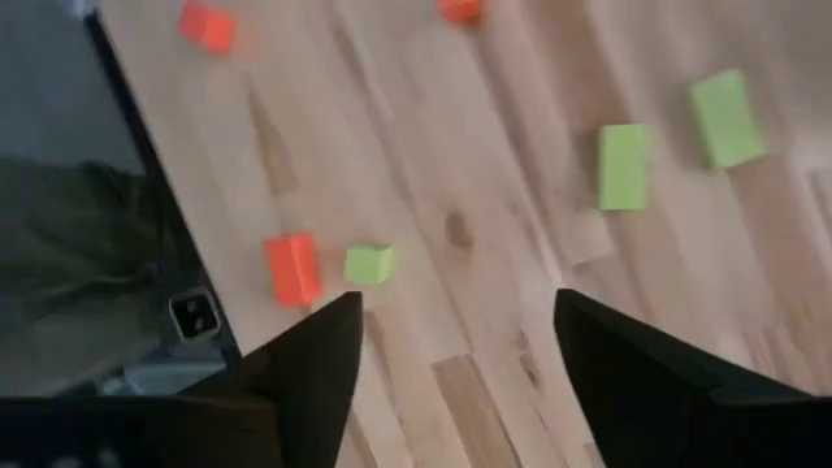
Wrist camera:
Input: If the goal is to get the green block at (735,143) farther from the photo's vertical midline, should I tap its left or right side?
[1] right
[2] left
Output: [2]
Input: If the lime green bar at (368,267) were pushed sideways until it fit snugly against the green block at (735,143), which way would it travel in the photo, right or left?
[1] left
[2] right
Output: [2]
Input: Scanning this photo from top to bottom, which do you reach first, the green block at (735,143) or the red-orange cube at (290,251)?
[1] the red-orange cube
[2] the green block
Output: [2]
